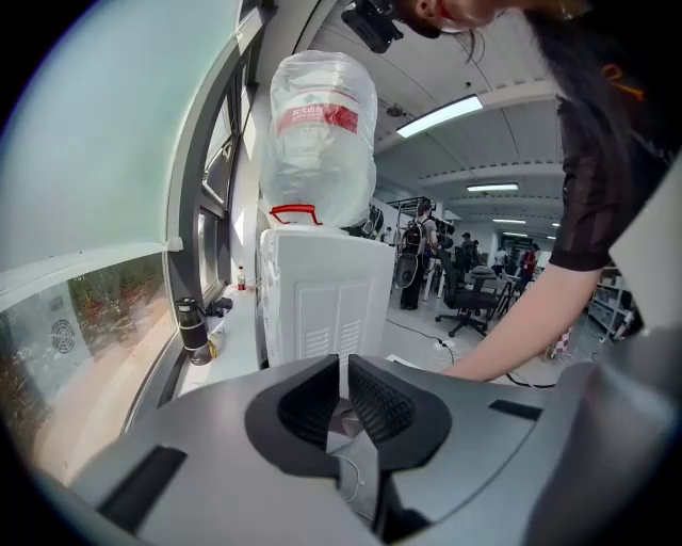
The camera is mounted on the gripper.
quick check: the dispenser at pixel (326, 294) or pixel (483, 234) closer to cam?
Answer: the dispenser at pixel (326, 294)
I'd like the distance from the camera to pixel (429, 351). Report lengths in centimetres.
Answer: 131.6 centimetres
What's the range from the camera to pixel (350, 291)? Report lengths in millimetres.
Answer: 322 millimetres
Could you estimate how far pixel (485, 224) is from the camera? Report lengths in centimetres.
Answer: 425.2 centimetres
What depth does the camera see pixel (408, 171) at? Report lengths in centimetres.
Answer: 339.1 centimetres
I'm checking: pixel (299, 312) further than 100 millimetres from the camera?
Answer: yes
